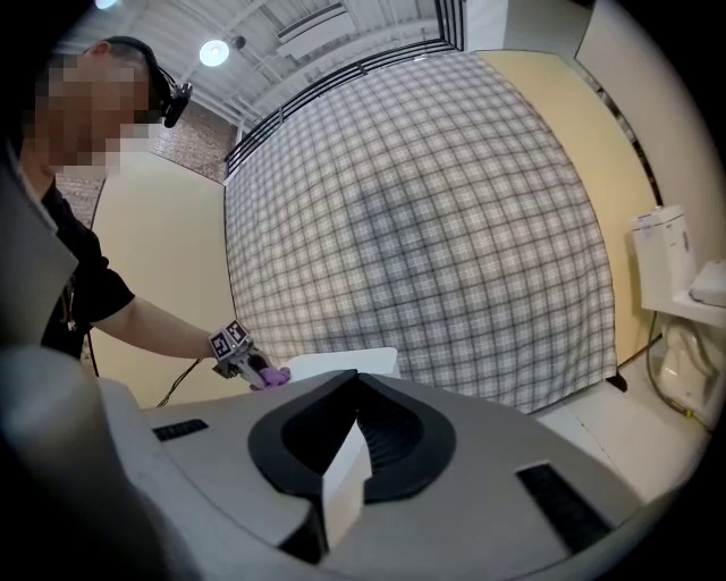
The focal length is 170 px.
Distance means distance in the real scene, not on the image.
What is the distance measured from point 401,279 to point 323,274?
0.31m

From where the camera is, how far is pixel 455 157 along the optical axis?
48.5cm

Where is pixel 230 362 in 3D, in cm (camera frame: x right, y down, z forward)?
(-32.0, 18.1, 33.3)

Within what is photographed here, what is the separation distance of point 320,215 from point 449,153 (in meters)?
0.56

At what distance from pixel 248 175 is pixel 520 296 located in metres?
1.56

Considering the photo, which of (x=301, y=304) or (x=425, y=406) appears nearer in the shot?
(x=425, y=406)

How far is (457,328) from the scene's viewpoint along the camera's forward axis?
1.692 feet

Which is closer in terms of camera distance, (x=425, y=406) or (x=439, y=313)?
(x=425, y=406)

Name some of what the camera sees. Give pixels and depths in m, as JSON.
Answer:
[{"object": "tank", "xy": [356, 361], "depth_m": 0.447}, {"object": "cloth", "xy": [275, 373], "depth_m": 0.375}]

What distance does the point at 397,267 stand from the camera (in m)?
0.58

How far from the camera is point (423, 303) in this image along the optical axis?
55.2 centimetres

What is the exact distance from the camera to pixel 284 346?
800 mm

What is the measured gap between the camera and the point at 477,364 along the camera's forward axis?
493 millimetres

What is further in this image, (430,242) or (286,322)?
(286,322)

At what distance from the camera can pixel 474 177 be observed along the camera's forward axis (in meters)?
0.47

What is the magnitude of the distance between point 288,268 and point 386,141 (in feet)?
2.27

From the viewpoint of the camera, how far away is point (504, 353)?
460mm

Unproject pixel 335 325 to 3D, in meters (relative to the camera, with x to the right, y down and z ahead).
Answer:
(-0.113, 0.151, 0.672)
